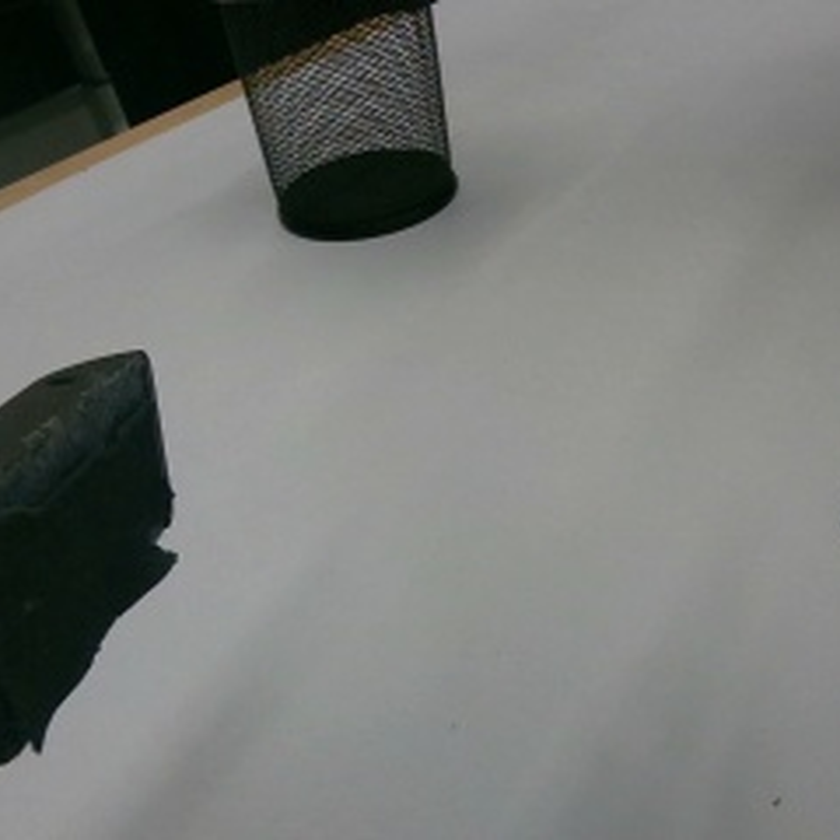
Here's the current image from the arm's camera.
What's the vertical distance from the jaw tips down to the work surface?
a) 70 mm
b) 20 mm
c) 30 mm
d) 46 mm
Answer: a
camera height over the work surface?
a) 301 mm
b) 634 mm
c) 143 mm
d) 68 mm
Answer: c
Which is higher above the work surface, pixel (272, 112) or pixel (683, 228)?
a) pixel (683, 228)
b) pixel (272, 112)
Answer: b
